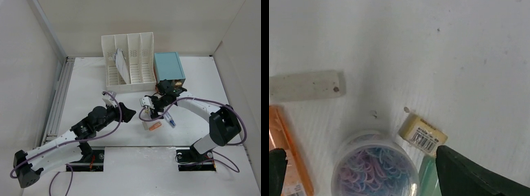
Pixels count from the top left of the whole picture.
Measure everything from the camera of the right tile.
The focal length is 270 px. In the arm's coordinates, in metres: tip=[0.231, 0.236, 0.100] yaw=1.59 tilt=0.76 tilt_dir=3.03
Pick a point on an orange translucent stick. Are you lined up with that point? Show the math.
Orange translucent stick: at (276, 128)
Going straight down, the gripper lands at: (355, 139)
Error right in the image ≈ -0.060 m
Error up in the image ≈ 0.006 m
Image right, in the arm's axes = (cos(yaw), sin(yaw)) = (cos(1.59), sin(1.59)) = (-0.019, 1.000)
Image up, in the arm's axes = (-sin(yaw), cos(yaw)) = (-1.000, -0.019)
Move = error right × image right + error up × image up = -0.060 × (-0.019, 1.000) + 0.006 × (-1.000, -0.019) = (-0.005, -0.060) m
Target = tip + move = (0.231, 0.236) + (-0.005, -0.060) = (0.226, 0.176) m
Length of the move = √((-0.005)² + (-0.060)²) = 0.060 m
Lined up (within 0.02 m)? 0.060 ≥ 0.02, so no
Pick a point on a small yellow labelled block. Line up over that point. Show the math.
Small yellow labelled block: at (423, 135)
Going straight down, the gripper lands at: (355, 139)
Error right in the image ≈ 0.056 m
Error up in the image ≈ -0.003 m
Image right, in the arm's axes = (cos(yaw), sin(yaw)) = (cos(1.59), sin(1.59)) = (-0.019, 1.000)
Image up, in the arm's axes = (-sin(yaw), cos(yaw)) = (-1.000, -0.019)
Move = error right × image right + error up × image up = 0.056 × (-0.019, 1.000) + (-0.003) × (-1.000, -0.019) = (0.002, 0.056) m
Target = tip + move = (0.231, 0.236) + (0.002, 0.056) = (0.233, 0.292) m
Length of the move = √(0.002² + 0.056²) = 0.056 m
Lined up before moving (within 0.02 m)? 0.056 ≥ 0.02, so no
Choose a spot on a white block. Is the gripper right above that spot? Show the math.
White block: at (307, 84)
Going straight down, the gripper lands at: (355, 139)
Error right in the image ≈ -0.034 m
Error up in the image ≈ 0.039 m
Image right, in the arm's axes = (cos(yaw), sin(yaw)) = (cos(1.59), sin(1.59)) = (-0.019, 1.000)
Image up, in the arm's axes = (-sin(yaw), cos(yaw)) = (-1.000, -0.019)
Move = error right × image right + error up × image up = -0.034 × (-0.019, 1.000) + 0.039 × (-1.000, -0.019) = (-0.038, -0.035) m
Target = tip + move = (0.231, 0.236) + (-0.038, -0.035) = (0.193, 0.201) m
Length of the move = √((-0.038)² + (-0.035)²) = 0.052 m
Lined up (within 0.02 m)? 0.052 ≥ 0.02, so no
